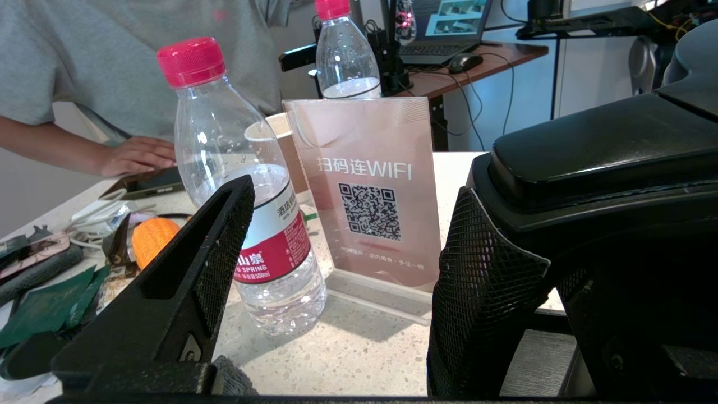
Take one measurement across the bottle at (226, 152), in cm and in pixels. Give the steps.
Real span ≈ 20.6 cm
Edges: (188, 40), (290, 334)
Span in the image = sqrt((290 - 188)^2 + (334 - 40)^2) = 311 px
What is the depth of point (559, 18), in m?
1.092
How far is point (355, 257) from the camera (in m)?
0.297
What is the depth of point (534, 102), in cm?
151.7
